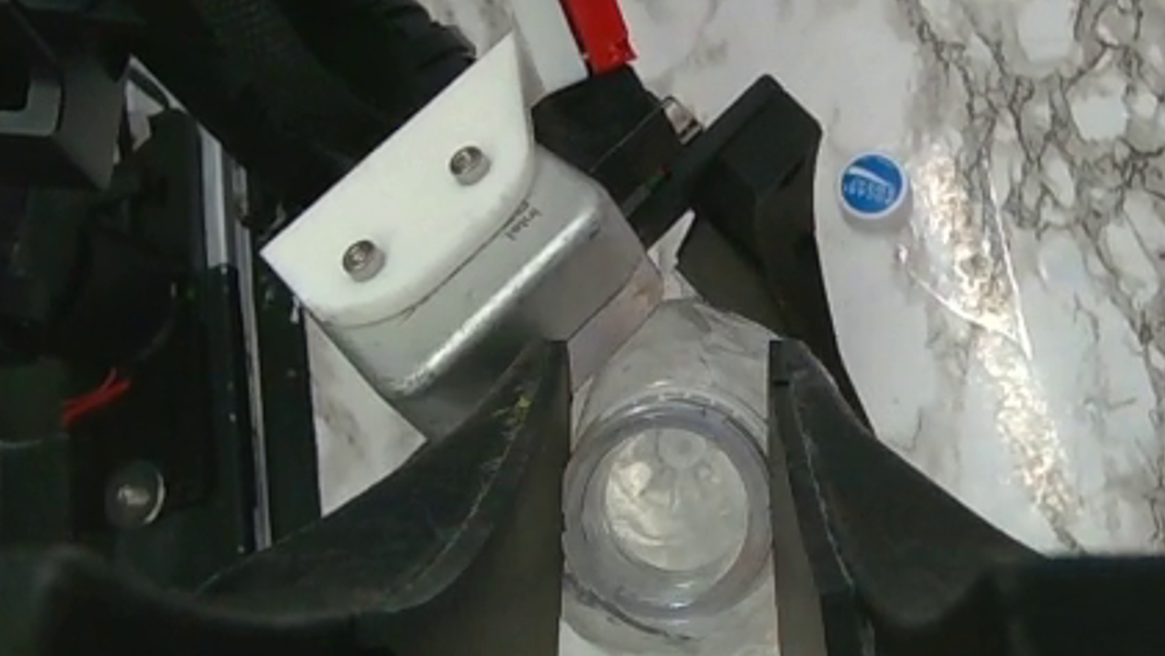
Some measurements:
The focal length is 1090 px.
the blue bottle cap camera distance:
17.1 inches.
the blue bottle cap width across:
1.1 inches.
